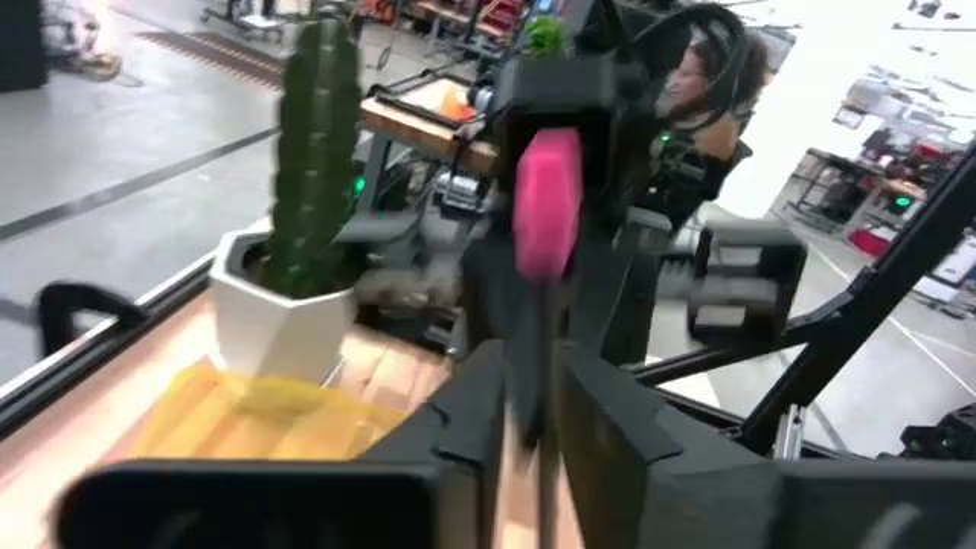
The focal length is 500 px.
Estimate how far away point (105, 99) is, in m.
2.95
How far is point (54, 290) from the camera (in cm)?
46.6
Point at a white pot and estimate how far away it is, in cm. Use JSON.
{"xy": [279, 333], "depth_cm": 42.2}
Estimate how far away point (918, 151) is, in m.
4.97
